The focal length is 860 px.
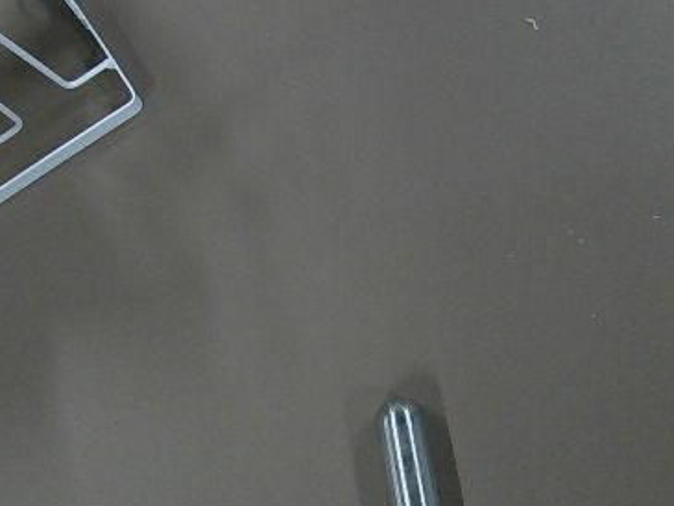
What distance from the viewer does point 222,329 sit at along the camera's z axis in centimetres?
42.8

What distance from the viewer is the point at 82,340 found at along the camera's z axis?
1.408ft

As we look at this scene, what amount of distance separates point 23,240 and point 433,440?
231 millimetres

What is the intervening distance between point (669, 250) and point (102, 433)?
0.965ft

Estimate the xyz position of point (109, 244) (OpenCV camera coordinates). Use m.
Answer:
(-0.116, -0.004, 0.437)

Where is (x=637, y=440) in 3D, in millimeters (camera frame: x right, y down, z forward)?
(144, 90, 414)

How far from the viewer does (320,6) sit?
454 mm

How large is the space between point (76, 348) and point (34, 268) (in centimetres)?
4.7

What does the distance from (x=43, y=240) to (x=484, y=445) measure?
9.62 inches

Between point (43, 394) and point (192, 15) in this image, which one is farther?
point (192, 15)

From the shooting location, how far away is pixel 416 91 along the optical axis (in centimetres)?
44.5

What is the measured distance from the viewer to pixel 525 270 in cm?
42.9

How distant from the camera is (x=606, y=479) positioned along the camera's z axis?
1.350 ft

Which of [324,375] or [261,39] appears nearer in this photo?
[324,375]

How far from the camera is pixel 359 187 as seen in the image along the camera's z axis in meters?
0.44

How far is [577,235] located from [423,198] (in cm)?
7.8

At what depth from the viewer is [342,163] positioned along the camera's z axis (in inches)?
17.33

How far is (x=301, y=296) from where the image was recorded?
1.410ft

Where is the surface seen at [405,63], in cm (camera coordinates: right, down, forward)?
(3.5, -9.8, 44.8)

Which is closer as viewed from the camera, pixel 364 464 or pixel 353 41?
pixel 364 464

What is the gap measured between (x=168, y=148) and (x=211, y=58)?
0.175 feet
